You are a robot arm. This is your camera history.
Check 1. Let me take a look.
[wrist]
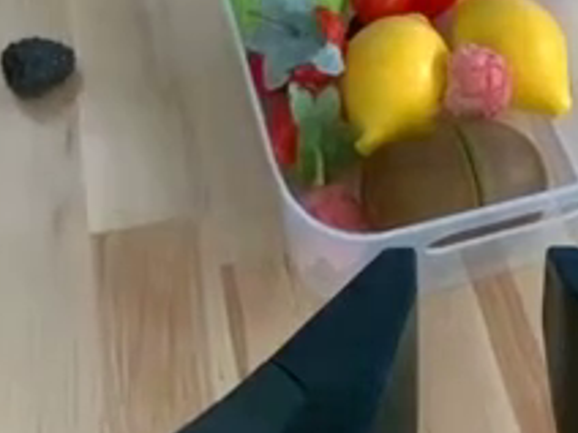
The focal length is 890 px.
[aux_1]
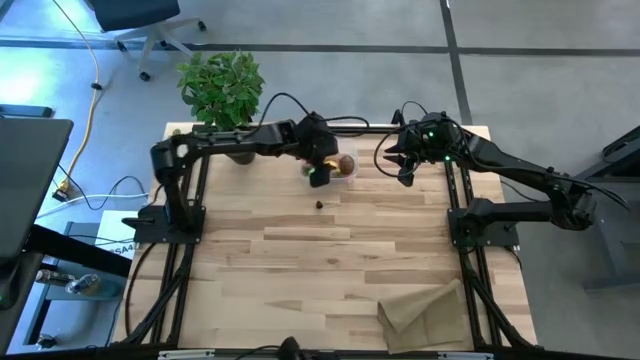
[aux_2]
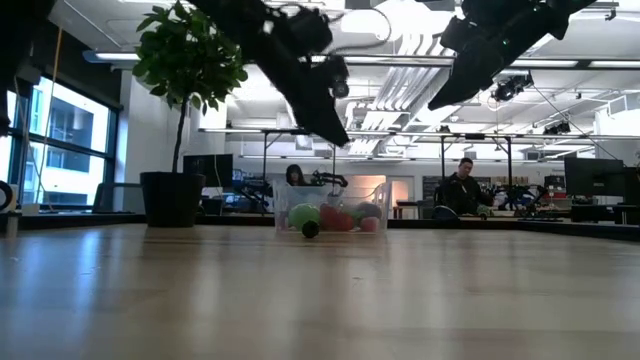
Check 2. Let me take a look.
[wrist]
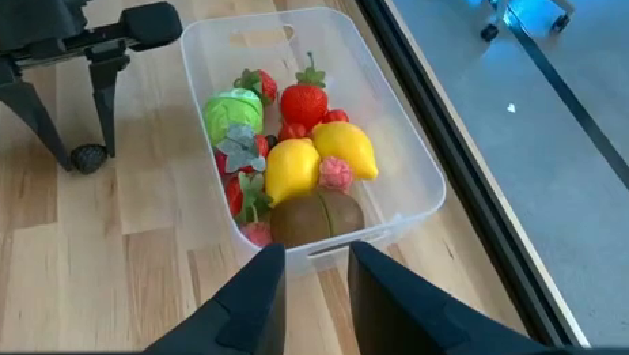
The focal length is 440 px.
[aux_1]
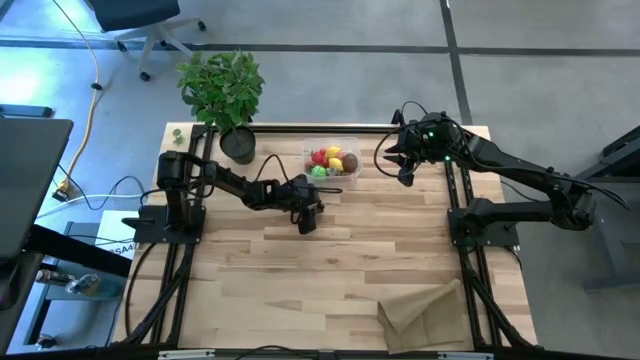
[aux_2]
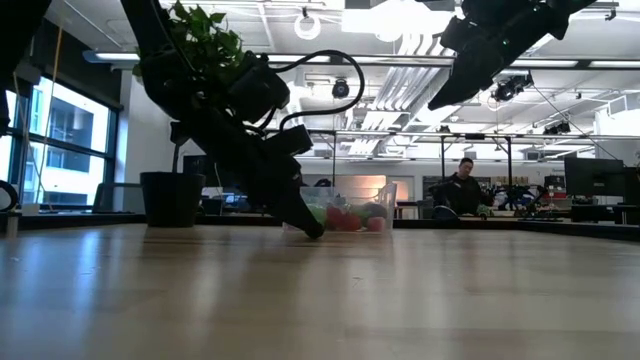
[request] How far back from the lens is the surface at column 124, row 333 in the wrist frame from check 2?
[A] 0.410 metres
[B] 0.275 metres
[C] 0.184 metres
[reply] B
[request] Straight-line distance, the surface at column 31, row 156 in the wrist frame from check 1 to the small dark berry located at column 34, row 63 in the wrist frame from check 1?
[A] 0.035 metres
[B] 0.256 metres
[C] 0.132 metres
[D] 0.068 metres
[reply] A
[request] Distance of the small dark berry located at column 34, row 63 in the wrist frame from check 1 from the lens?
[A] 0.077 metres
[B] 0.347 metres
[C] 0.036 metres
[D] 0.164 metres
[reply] B
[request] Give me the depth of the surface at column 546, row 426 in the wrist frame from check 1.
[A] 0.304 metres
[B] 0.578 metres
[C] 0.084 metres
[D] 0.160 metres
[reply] A
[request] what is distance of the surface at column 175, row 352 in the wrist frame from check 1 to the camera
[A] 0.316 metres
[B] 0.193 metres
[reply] A
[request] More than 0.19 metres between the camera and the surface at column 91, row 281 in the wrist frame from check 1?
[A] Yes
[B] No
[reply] A
